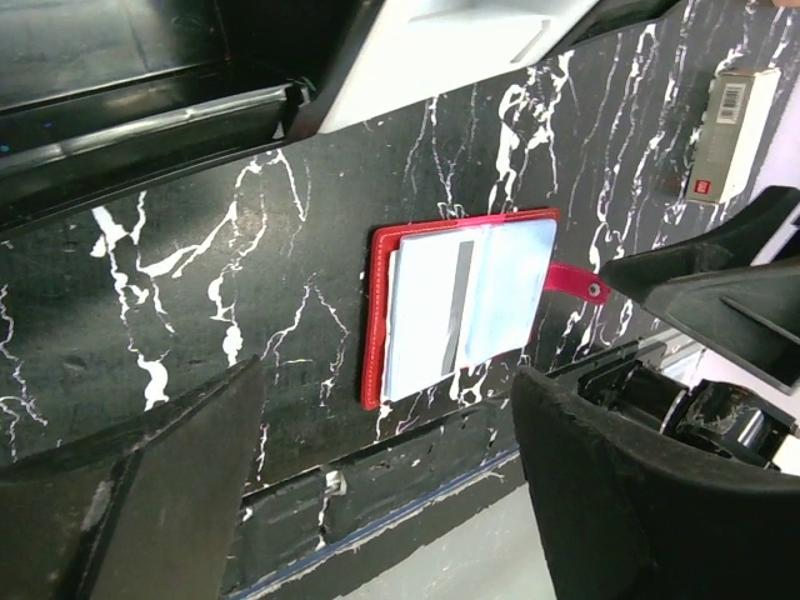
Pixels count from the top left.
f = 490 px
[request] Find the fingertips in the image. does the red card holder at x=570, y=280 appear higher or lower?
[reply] higher
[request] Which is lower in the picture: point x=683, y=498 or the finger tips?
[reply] point x=683, y=498
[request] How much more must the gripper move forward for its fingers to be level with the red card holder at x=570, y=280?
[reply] 15.9 cm
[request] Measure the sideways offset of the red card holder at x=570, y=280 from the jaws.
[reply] 13.0 cm right
